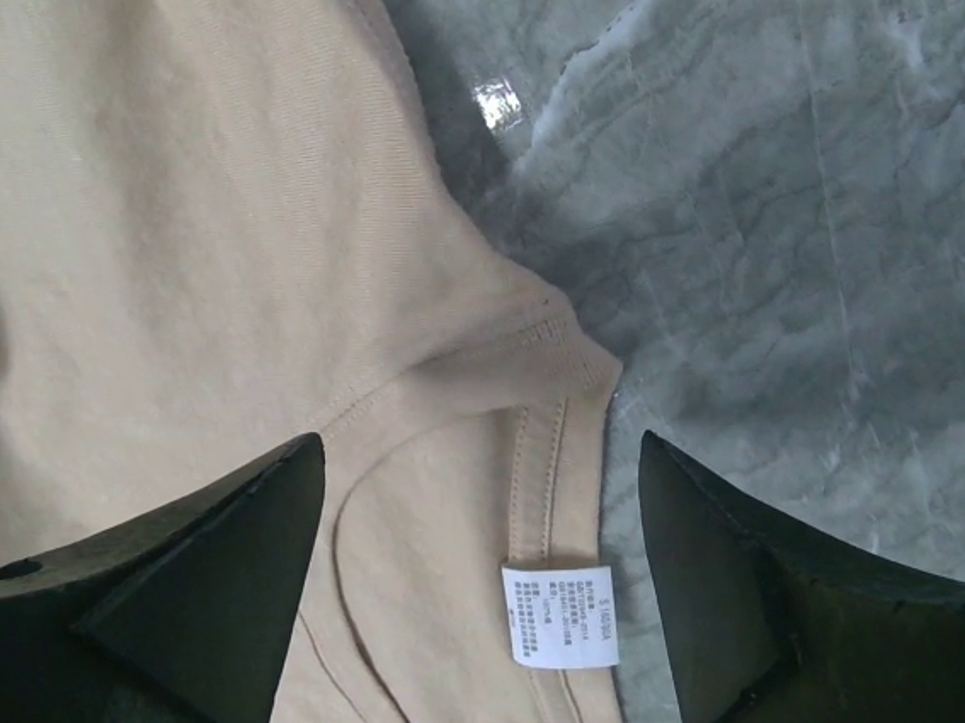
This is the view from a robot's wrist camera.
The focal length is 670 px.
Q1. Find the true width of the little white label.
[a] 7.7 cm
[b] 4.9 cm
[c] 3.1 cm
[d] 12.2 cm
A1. [c]

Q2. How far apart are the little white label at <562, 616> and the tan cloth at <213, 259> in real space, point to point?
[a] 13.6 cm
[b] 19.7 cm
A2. [a]

